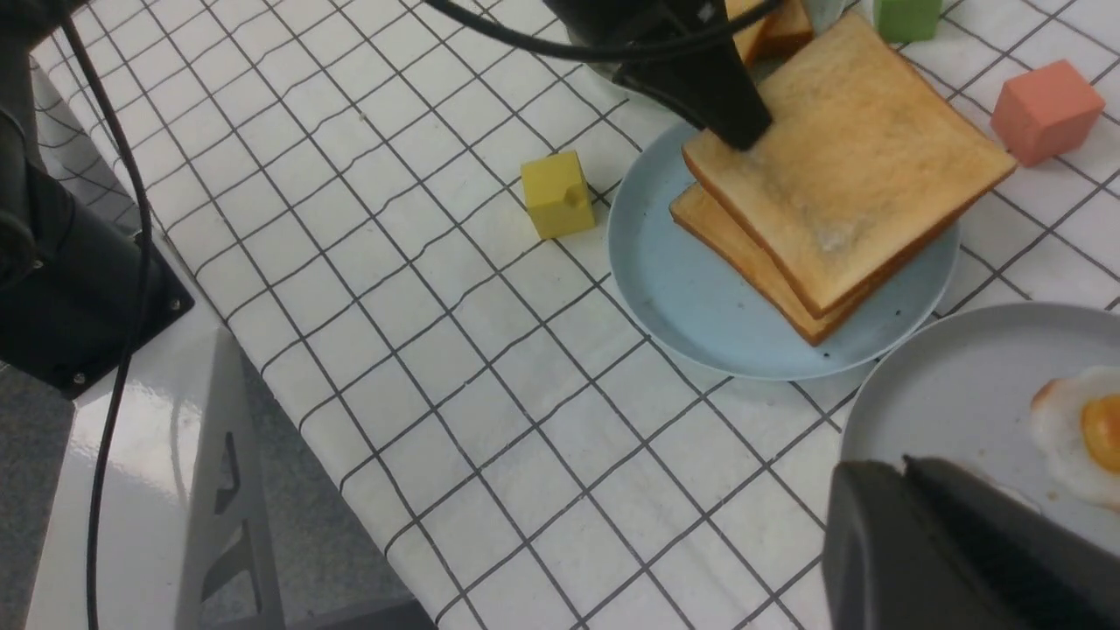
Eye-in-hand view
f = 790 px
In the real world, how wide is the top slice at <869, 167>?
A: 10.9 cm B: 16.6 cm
A
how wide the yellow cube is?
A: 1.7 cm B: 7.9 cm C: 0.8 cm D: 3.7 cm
D
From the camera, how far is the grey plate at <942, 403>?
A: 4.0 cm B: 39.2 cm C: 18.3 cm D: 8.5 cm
B
